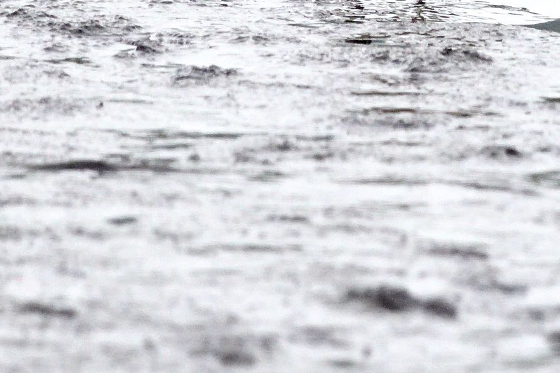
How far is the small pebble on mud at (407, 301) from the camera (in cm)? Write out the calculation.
Edges: (346, 291), (456, 309)
True span ≈ 25.0 cm
Span in pixels = √((456 - 346)² + (309 - 291)²) = 111 px
Focal length ≈ 4450 px
Depth = focal length · true span / span in pixels = 4450 · 25.0 / 111 = 1002.3 cm
